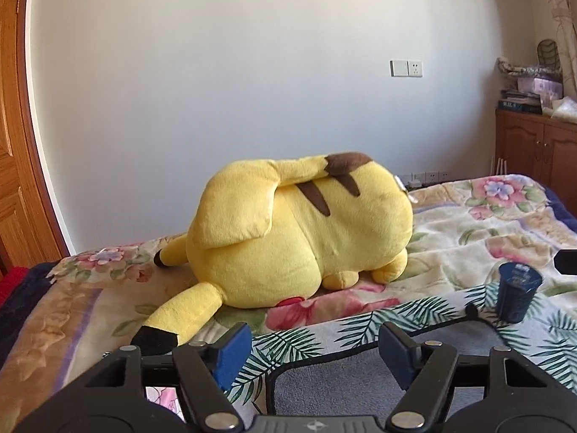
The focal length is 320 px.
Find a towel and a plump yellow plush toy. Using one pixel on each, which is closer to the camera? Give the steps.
Towel: pixel (357, 379), depth ≈ 31.9 cm
Plump yellow plush toy: pixel (302, 237), depth ≈ 47.5 cm
Comparison: 31.9 < 47.5
Answer: towel
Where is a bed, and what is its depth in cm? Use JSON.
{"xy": [505, 237], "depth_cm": 60.7}
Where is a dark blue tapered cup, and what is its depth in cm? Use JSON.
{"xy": [517, 295], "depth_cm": 34.4}
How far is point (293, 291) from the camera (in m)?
0.476
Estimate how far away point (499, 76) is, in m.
1.347
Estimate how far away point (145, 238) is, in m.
1.452
